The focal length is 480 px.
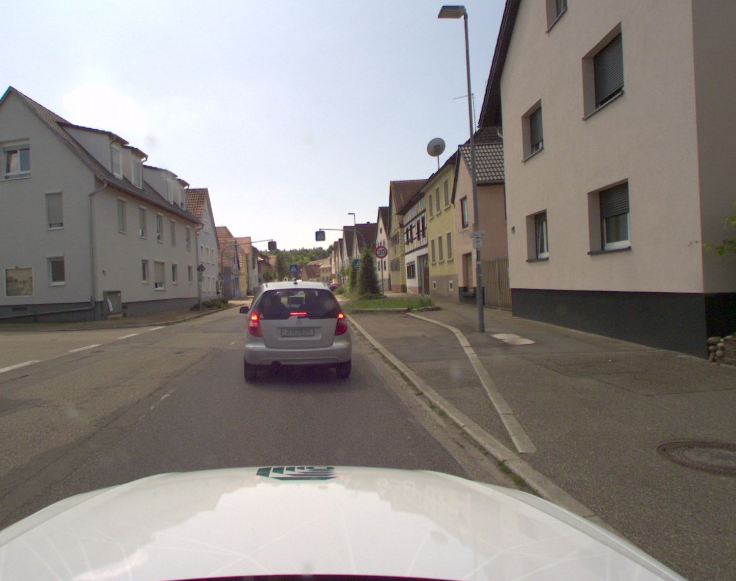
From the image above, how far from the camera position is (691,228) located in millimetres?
7975

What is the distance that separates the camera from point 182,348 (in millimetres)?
11133

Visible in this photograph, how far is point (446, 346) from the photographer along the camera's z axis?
10.6 m

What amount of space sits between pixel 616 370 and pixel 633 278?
2.84 metres

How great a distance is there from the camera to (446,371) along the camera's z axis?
803 centimetres

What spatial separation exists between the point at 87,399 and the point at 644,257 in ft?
30.4

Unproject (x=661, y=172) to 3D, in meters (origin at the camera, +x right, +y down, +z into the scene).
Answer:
(4.59, -1.89, 8.56)

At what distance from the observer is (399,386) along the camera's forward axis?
7.24 meters

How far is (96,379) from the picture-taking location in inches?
287

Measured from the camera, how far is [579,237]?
1140cm

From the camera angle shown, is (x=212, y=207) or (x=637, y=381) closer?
(x=637, y=381)

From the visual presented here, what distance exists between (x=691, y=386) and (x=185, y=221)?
3272cm

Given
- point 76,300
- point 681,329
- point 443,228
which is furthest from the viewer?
point 443,228

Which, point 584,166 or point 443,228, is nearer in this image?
point 584,166

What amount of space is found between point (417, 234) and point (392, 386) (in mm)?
29893

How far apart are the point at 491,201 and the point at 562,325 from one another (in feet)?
32.5

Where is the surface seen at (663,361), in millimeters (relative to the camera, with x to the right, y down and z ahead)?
(4176, 1020, 7760)

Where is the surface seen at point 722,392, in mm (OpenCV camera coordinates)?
(3785, 1102, 5967)

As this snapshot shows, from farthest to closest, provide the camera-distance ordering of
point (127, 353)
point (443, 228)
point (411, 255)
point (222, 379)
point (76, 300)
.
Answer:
point (411, 255)
point (443, 228)
point (76, 300)
point (127, 353)
point (222, 379)

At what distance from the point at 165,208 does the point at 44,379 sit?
75.9ft

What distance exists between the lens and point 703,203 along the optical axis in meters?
7.82

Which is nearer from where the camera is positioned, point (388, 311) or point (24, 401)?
point (24, 401)

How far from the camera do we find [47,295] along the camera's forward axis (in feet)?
66.7
